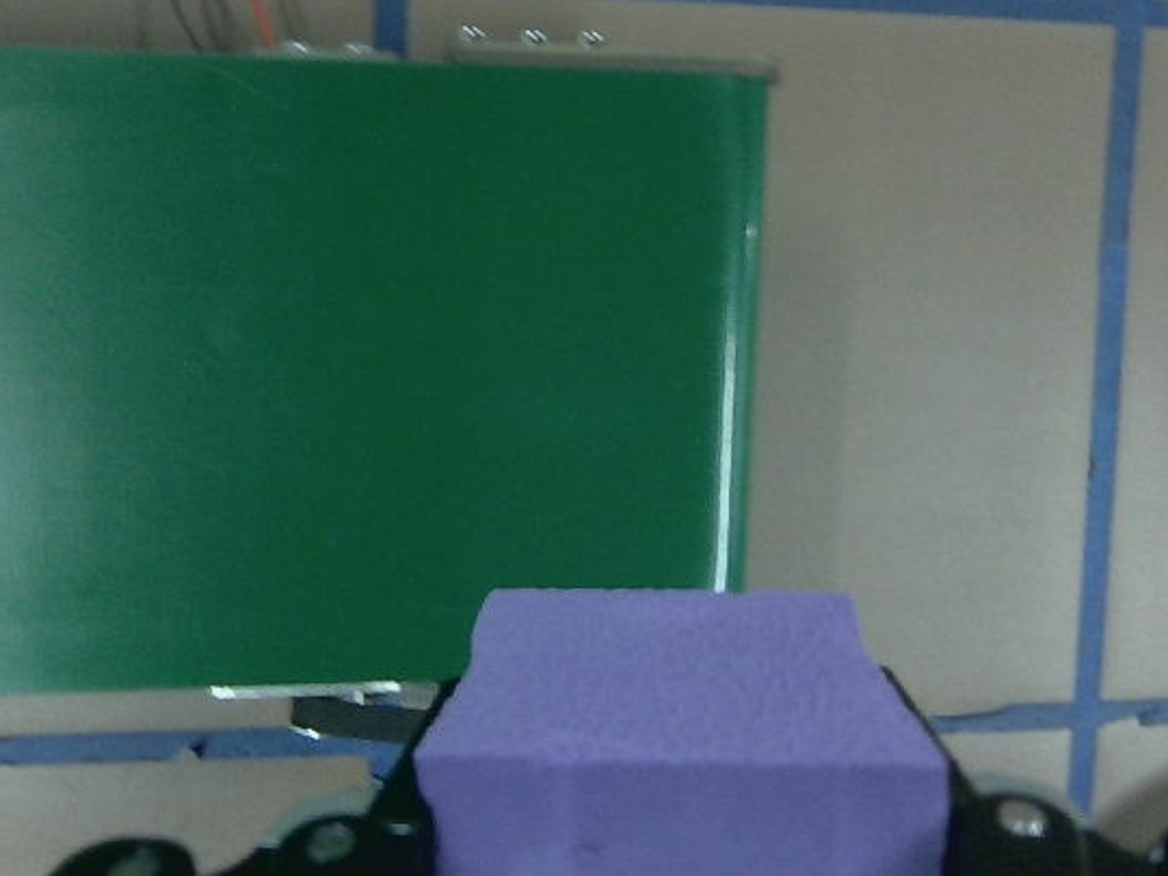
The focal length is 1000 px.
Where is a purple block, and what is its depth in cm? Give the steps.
Location: (628, 734)
Edges: (429, 733), (924, 733)
Size in pixels = 924 - 429 = 495 px
Actual size ≈ 6.0 cm
Depth = focal length * actual size / size in pixels = 1000 * 6.0 / 495 = 12.1 cm
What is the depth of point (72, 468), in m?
0.231
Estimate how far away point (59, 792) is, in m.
0.309
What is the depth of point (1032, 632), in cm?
33.9
